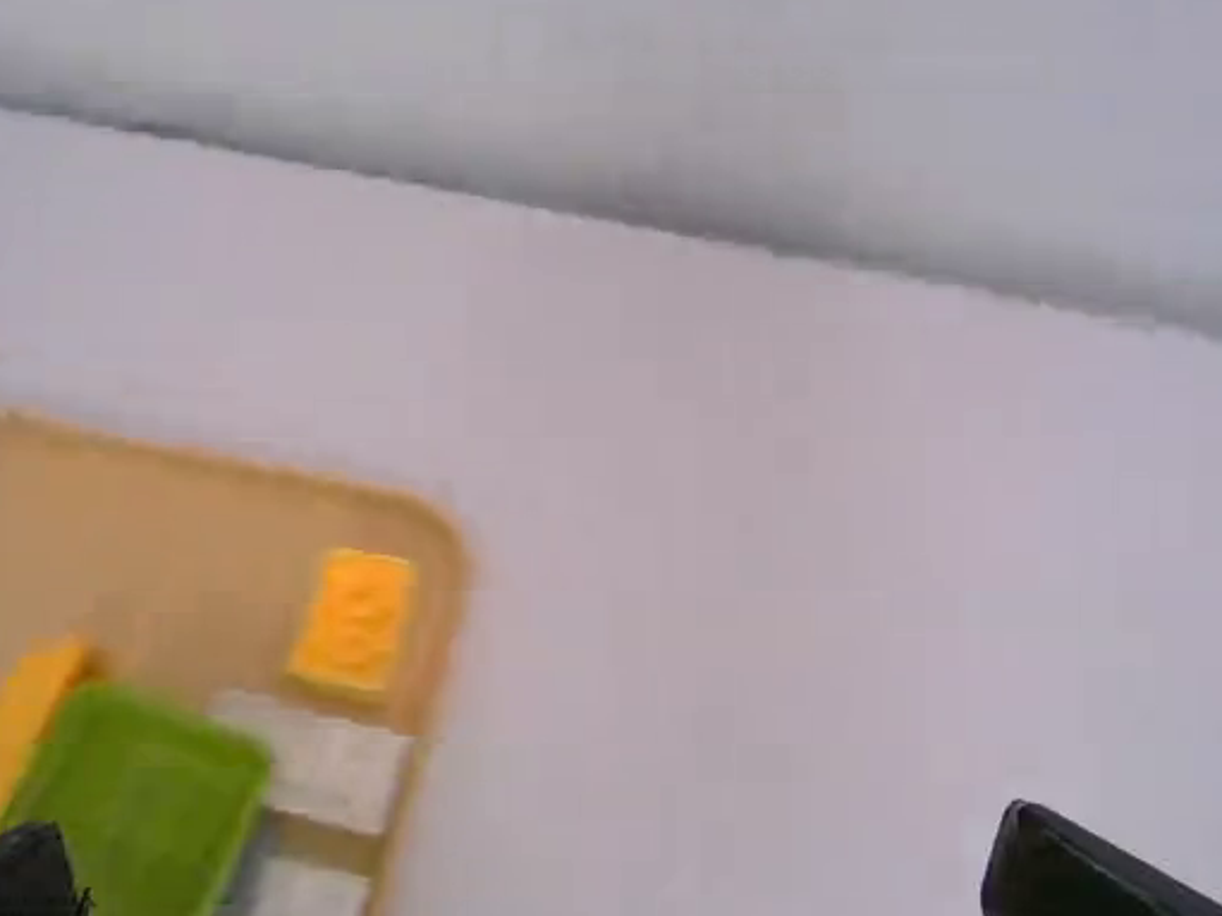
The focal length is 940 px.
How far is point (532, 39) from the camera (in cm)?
40.6
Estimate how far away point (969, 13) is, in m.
0.358
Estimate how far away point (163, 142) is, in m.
0.466
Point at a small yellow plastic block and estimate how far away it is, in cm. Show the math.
Pixel: (352, 627)
Endpoints: (335, 692), (370, 553)
Apparent span = √((370 - 335)² + (692 - 553)²) = 143 px
True span ≈ 5.0 cm
Depth = focal length × true span / apparent span = 940 × 5.0 / 143 = 32.9 cm
